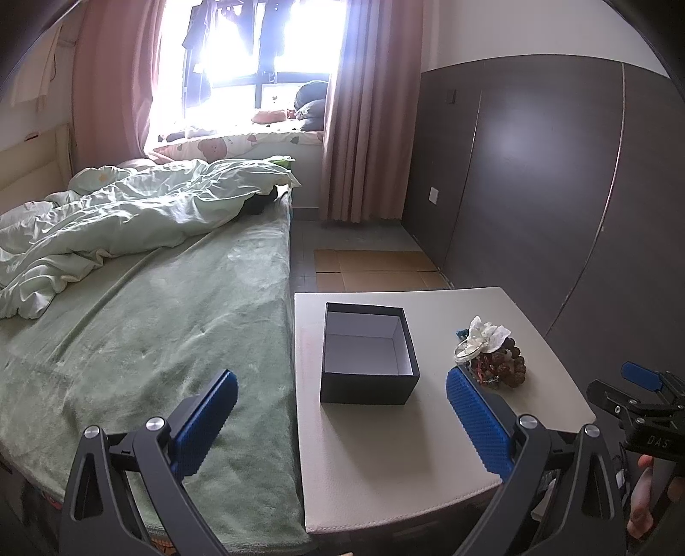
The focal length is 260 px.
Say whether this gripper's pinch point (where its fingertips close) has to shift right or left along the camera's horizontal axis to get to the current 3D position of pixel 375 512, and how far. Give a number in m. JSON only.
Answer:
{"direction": "right", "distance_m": 0.032}

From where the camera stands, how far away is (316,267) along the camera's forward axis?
137.6 centimetres

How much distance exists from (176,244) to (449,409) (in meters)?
0.68

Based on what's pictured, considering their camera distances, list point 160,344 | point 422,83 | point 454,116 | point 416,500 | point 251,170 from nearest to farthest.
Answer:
1. point 416,500
2. point 160,344
3. point 251,170
4. point 454,116
5. point 422,83

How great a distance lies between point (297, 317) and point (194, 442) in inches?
13.36

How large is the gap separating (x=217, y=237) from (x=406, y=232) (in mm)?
1505

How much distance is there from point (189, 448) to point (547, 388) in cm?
45.4

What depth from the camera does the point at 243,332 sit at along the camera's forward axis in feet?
1.21

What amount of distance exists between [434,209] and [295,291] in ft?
3.03

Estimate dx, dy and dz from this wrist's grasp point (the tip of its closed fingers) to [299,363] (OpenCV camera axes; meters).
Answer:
(-0.056, 0.058, 0.202)

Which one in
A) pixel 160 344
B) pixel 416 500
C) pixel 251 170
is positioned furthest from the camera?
pixel 251 170

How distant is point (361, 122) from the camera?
1.36 meters

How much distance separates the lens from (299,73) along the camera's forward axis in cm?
177.3

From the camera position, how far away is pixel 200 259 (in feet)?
1.71

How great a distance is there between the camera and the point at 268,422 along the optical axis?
26.2 centimetres

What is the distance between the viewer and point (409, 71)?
120.1cm

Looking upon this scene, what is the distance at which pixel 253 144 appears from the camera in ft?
4.81

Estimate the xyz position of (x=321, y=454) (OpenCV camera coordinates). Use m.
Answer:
(-0.022, 0.168, 0.237)

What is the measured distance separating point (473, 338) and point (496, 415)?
1.035 feet

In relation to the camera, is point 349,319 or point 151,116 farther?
point 151,116

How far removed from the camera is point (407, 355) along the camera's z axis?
0.29 m

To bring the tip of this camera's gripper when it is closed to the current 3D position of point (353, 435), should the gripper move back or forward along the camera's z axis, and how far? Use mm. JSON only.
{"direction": "forward", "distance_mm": 128}

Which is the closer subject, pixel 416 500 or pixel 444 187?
pixel 416 500

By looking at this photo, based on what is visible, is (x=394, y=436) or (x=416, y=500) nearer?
(x=416, y=500)

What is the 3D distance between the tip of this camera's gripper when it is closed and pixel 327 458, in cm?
17.2

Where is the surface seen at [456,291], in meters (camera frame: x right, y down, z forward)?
(0.230, -0.002, 0.499)

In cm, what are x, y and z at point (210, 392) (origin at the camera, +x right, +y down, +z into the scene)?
(-5.0, 3.8, 8.6)
